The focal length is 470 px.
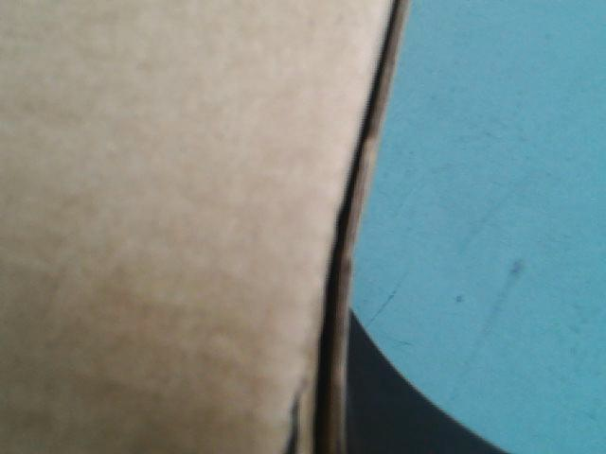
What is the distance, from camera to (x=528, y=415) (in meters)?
0.25

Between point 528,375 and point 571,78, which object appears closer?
point 528,375

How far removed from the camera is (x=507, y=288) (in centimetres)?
26.2

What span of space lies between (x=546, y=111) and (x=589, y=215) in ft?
0.22

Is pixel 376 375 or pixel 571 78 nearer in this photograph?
pixel 376 375

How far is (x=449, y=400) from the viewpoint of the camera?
24.7 cm

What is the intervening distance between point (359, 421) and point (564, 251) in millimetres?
245

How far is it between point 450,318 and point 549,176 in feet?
0.34

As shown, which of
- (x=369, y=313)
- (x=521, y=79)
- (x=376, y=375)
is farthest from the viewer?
(x=521, y=79)

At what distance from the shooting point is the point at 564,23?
29.7cm

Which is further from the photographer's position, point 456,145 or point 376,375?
point 456,145

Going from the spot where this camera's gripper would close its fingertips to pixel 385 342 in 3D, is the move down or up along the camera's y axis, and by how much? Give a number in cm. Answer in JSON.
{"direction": "down", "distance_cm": 4.1}

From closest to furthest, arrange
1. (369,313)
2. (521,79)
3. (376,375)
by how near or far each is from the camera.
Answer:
(376,375)
(369,313)
(521,79)

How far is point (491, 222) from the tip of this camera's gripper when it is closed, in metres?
0.18

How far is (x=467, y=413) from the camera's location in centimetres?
24.7

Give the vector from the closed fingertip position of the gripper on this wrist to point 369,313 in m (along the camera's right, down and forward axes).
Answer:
(0.035, 0.026, 0.130)

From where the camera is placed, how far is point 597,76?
0.29 metres

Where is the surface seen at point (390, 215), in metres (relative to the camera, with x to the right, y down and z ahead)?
(0.050, 0.006, 0.264)

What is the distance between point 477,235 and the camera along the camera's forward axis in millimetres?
266

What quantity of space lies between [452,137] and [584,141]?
0.266 feet

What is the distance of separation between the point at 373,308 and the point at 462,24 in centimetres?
18.2

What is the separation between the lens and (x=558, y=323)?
0.854 feet

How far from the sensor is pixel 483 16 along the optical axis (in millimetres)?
293

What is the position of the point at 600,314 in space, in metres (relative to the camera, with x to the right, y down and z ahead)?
(0.167, 0.061, 0.263)

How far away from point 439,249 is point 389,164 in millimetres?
56

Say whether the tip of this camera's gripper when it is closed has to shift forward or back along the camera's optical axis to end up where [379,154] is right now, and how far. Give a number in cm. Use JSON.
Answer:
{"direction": "forward", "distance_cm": 14.8}

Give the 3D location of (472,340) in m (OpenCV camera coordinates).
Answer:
(0.092, 0.073, 0.254)
